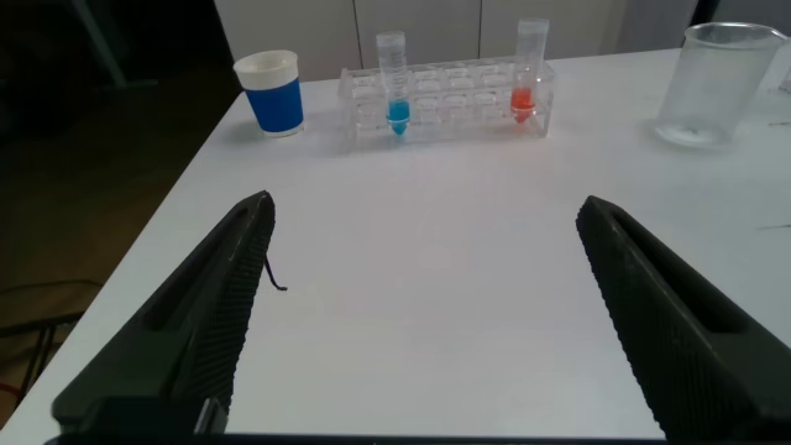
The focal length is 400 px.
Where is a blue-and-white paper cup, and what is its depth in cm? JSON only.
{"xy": [267, 72], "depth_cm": 46.6}
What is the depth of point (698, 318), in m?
0.08
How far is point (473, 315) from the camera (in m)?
0.29
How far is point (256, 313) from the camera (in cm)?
31.0
